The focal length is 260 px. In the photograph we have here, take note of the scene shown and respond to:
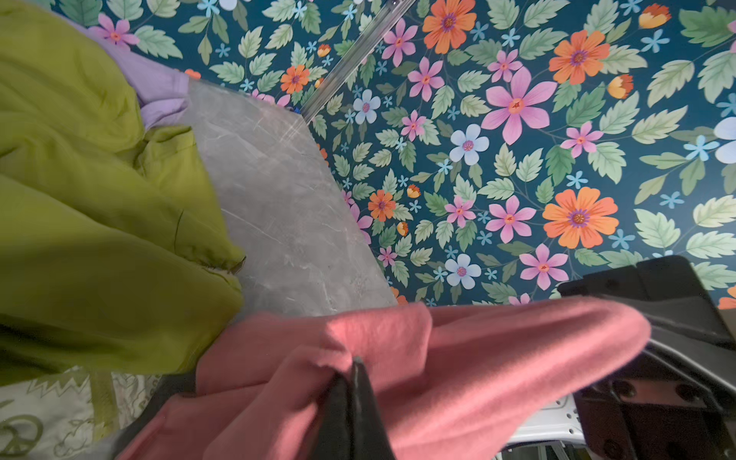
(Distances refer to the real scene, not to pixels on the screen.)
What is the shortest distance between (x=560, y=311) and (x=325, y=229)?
53.9cm

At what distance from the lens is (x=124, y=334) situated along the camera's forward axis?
0.214m

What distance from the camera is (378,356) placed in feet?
0.344

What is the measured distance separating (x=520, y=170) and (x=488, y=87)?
0.623ft

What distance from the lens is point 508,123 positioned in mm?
572

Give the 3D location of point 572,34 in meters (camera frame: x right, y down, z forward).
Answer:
(0.421, -0.356, 0.494)

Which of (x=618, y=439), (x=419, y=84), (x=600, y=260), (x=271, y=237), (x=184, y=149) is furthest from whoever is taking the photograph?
(x=419, y=84)

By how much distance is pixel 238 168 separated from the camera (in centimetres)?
50.1

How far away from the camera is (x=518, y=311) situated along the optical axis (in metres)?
0.111

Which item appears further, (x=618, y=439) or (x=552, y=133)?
(x=552, y=133)

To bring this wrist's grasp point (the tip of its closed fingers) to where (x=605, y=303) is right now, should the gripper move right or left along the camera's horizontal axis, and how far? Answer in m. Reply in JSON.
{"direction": "right", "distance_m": 0.103}

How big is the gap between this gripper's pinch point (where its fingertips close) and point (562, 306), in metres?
0.090

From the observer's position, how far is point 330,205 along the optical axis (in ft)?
2.236

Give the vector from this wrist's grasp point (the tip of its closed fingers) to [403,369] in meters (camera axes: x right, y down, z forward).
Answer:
(0.021, 0.001, 0.011)

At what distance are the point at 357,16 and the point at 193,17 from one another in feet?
1.207

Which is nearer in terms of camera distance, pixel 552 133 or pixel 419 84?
pixel 552 133

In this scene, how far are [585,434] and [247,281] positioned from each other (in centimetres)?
40.2

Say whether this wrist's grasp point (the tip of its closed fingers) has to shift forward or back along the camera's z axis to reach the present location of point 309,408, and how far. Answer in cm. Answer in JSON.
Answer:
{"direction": "back", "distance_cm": 2.3}

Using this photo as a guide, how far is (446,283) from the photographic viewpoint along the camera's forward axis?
706 millimetres

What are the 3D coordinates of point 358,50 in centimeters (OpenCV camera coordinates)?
(1.0, -47.0, 70.6)

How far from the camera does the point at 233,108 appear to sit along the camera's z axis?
22.55 inches

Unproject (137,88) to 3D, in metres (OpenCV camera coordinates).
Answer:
(-0.339, -0.211, 0.400)

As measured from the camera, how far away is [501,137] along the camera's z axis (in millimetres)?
582

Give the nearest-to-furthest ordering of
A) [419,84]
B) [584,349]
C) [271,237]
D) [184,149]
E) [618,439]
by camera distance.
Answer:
[584,349], [618,439], [184,149], [271,237], [419,84]

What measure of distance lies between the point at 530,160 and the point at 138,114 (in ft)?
2.294

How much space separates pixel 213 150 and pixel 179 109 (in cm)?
7.7

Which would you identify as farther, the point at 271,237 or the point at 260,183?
the point at 260,183
